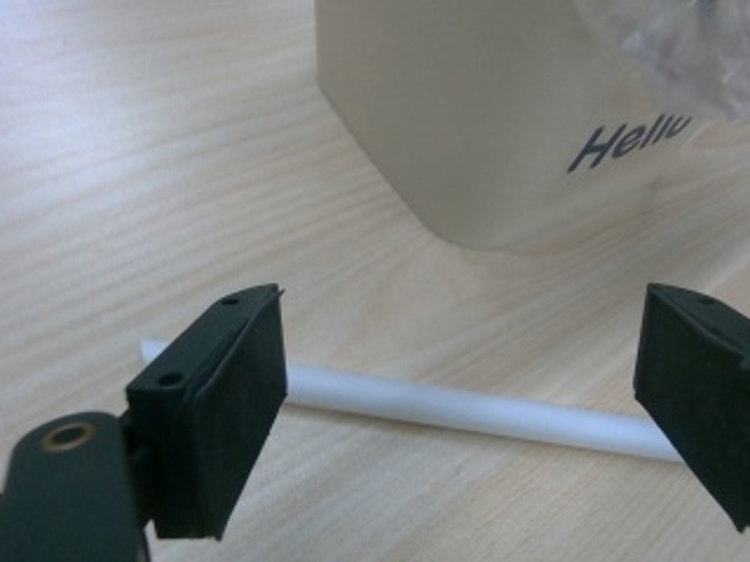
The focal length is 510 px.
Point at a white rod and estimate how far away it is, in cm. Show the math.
Location: (378, 396)
Opposite edges: (481, 432), (486, 393)
Size in pixels = √((486 - 481)² + (432 - 393)²) = 39 px
True size ≈ 1.2 cm
Distance from the camera = focal length × true size / size in pixels = 510 × 1.2 / 39 = 15.7 cm
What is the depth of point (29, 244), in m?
0.171
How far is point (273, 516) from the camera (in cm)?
13.7
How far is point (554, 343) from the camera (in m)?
0.187
